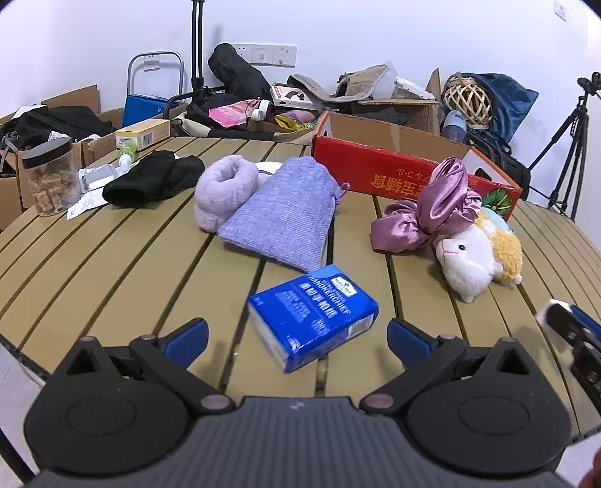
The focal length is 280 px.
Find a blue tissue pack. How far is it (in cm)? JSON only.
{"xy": [303, 317], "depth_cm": 17.1}
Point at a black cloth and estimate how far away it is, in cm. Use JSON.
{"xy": [159, 176], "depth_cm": 31.0}
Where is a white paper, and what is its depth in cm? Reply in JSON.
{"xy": [92, 199], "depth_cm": 31.3}
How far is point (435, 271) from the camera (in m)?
0.26
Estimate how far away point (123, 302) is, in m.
0.19
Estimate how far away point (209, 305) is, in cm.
20.4
